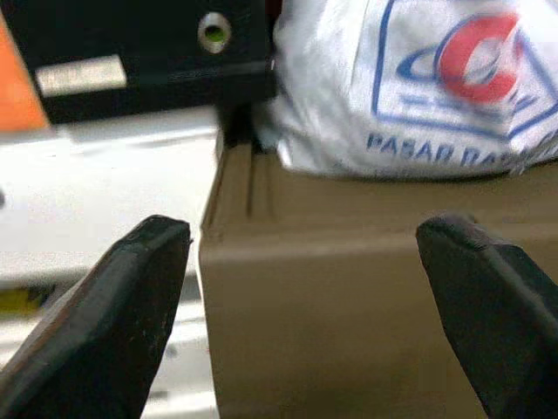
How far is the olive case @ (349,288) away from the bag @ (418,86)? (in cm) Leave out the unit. 17.5
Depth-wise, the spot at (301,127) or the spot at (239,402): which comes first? spot at (239,402)
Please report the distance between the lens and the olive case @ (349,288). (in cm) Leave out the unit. 23.4
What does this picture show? Two dark gripper fingers reach toward a brown box-like object with a printed plastic bag on top, beside a black object and a white surface.
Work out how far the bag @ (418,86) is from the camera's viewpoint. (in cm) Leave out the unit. 28.8
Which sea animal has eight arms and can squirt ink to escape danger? The octopus has eight arms and can squirt ink.
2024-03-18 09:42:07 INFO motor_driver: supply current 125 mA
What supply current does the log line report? The log line reports a supply current of 125 mA.
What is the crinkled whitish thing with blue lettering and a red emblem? It is a plastic bag with a printed logo.
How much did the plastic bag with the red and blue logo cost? The photo doesn't show what the bag cost, so I can't tell.
